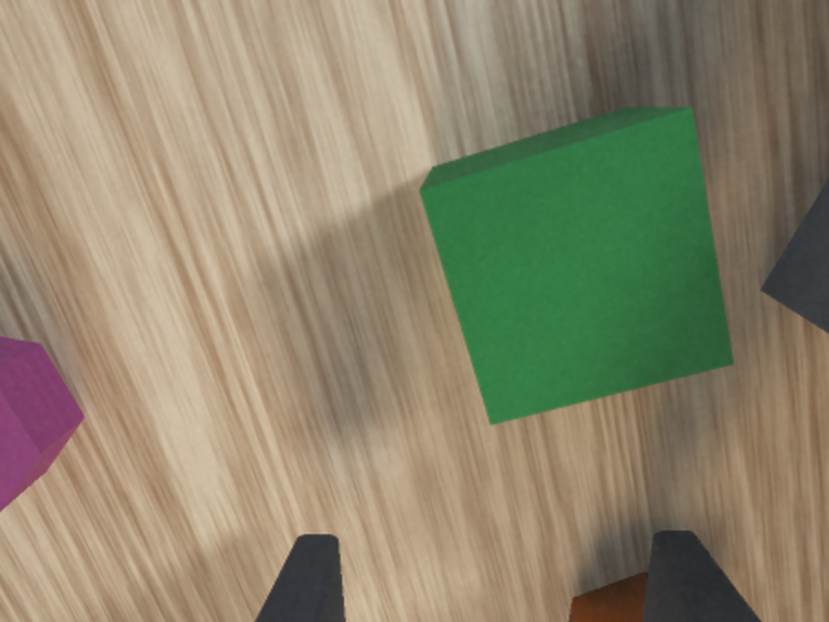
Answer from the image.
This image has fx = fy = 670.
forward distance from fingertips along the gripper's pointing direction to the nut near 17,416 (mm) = 8
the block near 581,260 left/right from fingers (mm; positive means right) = +9
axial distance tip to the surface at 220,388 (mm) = 23
